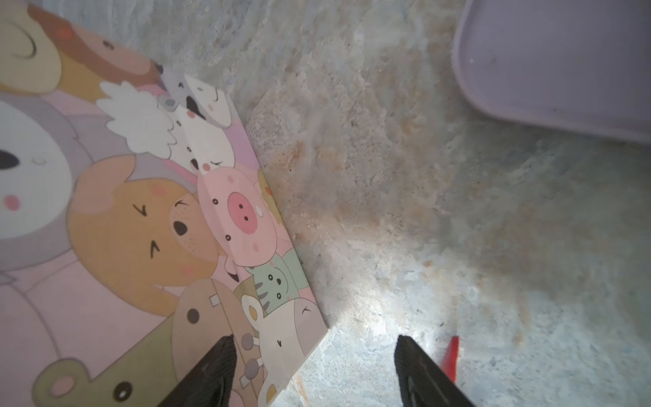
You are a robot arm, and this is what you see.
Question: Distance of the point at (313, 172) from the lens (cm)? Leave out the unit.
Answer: 17.1

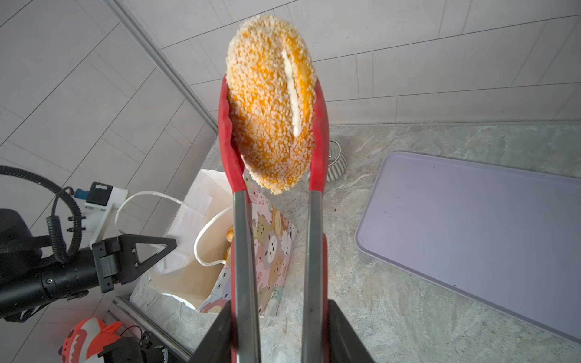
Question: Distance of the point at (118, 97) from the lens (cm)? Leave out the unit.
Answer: 64.4

